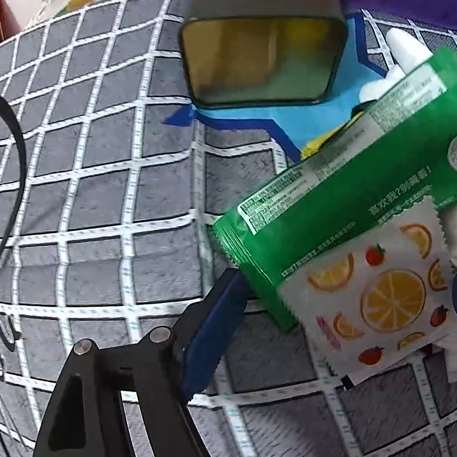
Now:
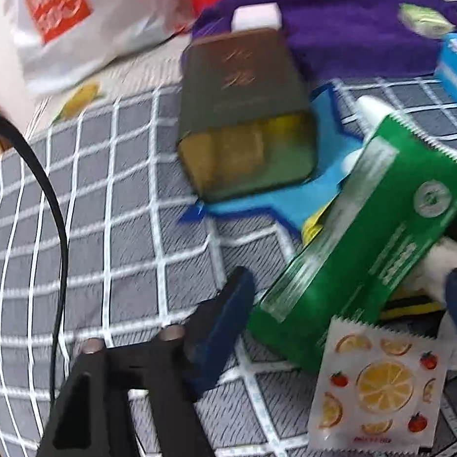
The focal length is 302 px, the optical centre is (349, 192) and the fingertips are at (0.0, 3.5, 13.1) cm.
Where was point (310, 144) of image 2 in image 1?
[330, 63]
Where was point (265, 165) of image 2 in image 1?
[274, 76]
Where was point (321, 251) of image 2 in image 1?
[324, 169]
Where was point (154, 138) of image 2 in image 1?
[158, 32]
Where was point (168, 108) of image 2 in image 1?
[181, 3]
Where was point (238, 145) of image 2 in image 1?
[249, 48]
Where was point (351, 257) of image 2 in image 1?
[353, 187]
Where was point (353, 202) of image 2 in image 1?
[378, 126]
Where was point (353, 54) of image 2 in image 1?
out of view
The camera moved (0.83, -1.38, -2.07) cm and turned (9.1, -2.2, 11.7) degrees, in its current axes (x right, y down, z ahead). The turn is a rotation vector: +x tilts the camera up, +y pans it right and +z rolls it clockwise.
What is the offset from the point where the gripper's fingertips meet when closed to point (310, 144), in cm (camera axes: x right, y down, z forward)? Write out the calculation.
In image 1: (330, 63)
Lens distortion: too large to triangulate
Depth by eye ≈ 17.4 cm
Right of the camera = (x - centre x) * depth / focal length = (310 - 349) * 17.4 / 302 = -2.2 cm
Down from the camera = (y - centre y) * depth / focal length = (144 - 192) * 17.4 / 302 = -2.8 cm
Offset = (right, down, depth) - fingertips = (-2.2, -2.8, 17.4) - (0.0, 3.5, 13.1) = (-2.2, -6.3, 4.3) cm
Between the fingers? no
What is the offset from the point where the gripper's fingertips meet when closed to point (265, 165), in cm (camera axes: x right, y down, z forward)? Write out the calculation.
In image 1: (274, 76)
Lens distortion: too large to triangulate
Depth by eye ≈ 17.4 cm
Right of the camera ≈ -5.0 cm
Down from the camera ≈ -1.6 cm
Offset = (right, down, depth) - fingertips = (-5.0, -1.6, 17.4) - (0.0, 3.5, 13.1) = (-5.0, -5.1, 4.3) cm
Between the fingers? no
